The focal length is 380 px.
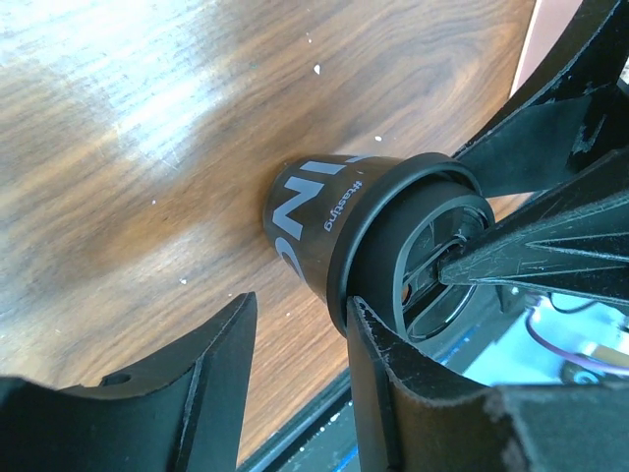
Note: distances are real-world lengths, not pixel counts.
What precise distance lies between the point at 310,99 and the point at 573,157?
136 mm

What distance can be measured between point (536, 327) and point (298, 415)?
396 mm

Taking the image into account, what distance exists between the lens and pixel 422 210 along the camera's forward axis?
137 millimetres

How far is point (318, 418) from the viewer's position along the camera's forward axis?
12.64 inches

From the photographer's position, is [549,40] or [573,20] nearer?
[573,20]

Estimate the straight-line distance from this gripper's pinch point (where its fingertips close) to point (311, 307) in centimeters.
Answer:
12.3

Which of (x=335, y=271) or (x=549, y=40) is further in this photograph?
(x=549, y=40)

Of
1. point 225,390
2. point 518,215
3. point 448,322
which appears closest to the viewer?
point 225,390

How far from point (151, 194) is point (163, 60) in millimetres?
60

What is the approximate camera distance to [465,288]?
0.570 feet

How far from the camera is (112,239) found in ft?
0.585

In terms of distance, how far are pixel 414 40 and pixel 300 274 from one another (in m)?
0.173

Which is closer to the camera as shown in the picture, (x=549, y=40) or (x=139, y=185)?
(x=139, y=185)

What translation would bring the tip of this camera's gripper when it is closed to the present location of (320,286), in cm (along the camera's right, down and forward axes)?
(0.8, -0.5, 1.1)

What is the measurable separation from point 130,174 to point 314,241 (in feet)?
0.298

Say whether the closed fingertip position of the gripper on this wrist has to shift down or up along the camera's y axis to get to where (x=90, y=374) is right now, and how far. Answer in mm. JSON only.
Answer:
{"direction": "down", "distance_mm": 44}

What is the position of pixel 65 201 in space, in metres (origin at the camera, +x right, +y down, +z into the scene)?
(-0.109, -0.016, 0.162)

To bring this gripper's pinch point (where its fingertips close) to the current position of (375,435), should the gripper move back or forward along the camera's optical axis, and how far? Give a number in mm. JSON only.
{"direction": "back", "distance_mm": 75}

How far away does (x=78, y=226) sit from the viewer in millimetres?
168

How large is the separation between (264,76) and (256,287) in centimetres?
12.1

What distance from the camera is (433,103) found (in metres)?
0.275

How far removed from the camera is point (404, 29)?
238 millimetres

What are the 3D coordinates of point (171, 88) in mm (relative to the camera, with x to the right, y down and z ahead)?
(-68, -68, 172)

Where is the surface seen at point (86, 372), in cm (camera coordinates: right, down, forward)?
(-11.8, 6.7, 19.1)

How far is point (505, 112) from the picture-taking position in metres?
0.165

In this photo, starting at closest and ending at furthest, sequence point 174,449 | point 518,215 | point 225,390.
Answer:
point 174,449
point 225,390
point 518,215

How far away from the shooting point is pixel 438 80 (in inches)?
10.63
